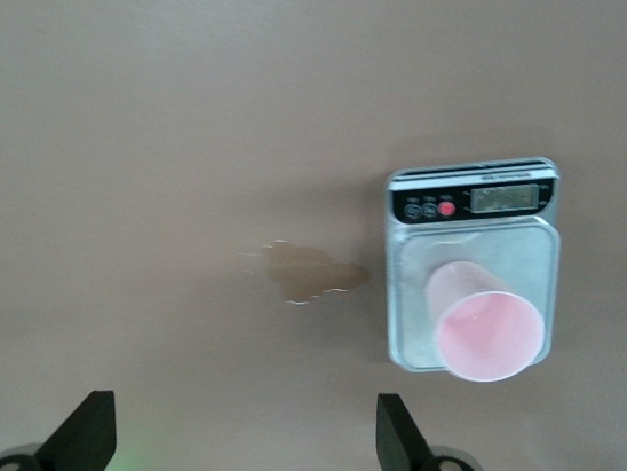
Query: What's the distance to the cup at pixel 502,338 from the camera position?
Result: Approximately 0.353 metres.
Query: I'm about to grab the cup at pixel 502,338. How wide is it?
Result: Close to 0.074 metres.
